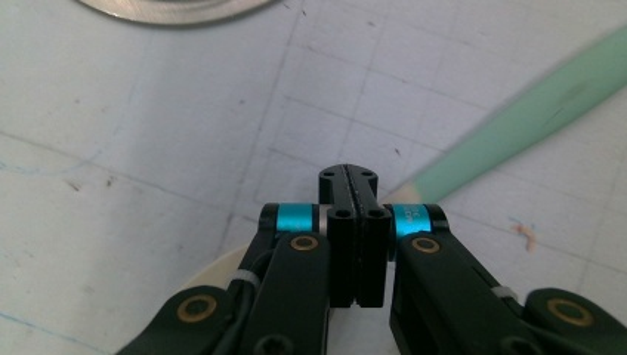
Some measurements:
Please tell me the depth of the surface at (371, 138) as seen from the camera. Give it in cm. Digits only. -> 11.6
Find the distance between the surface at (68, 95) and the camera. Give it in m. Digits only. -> 0.120
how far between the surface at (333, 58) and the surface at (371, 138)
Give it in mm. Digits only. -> 32
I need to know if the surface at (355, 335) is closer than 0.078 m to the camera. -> no
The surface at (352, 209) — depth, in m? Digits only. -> 0.075
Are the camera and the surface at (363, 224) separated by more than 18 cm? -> no
